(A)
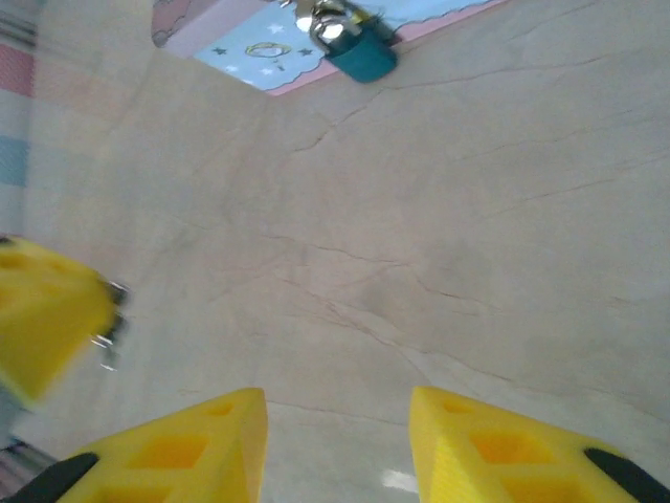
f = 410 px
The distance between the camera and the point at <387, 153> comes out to 19 centimeters.
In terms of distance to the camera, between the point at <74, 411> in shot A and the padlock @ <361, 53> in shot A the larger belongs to the point at <74, 411> in shot A.
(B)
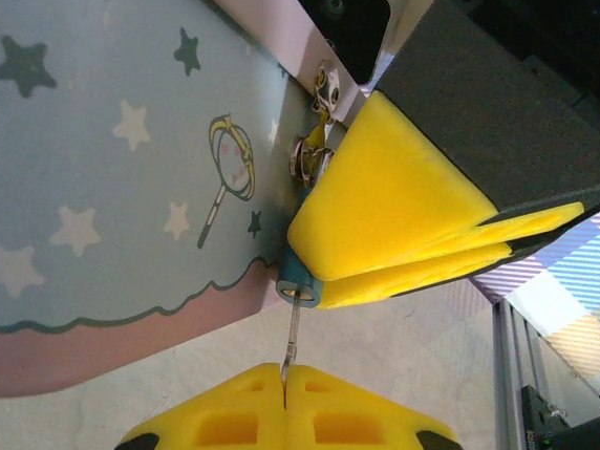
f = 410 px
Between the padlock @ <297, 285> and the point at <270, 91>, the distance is 4 centimeters.
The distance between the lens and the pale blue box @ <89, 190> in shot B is 5 centimeters.
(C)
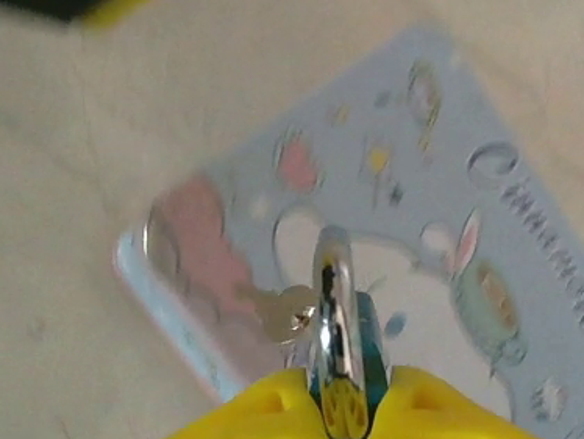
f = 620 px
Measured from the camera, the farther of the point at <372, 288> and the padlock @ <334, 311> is the point at <372, 288>.
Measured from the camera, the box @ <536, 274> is 21 centimeters away.
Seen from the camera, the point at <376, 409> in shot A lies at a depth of 19 centimeters.
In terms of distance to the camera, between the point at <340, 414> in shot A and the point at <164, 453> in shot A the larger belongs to the point at <340, 414> in shot A.
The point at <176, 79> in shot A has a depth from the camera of 34 centimeters.
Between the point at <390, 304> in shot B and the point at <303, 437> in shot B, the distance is 34 centimeters.
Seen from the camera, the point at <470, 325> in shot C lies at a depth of 20 centimeters.
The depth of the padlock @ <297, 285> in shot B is 9 centimeters.
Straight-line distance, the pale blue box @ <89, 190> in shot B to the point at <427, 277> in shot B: 10 centimeters.
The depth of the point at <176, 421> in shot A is 7 centimeters.
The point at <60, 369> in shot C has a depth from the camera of 22 centimeters.
